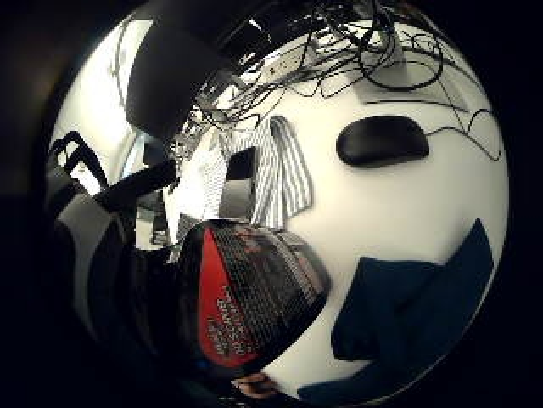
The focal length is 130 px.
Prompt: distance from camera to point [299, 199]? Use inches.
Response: I'd say 6.6in.

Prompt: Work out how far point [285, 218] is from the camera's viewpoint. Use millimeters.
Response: Point [285, 218] sits about 184mm away.

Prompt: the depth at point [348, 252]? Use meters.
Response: 0.121m from the camera.

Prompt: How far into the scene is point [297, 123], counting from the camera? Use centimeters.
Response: About 21.2cm from the camera.

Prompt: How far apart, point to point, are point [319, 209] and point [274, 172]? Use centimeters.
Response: My estimate is 9.1cm.

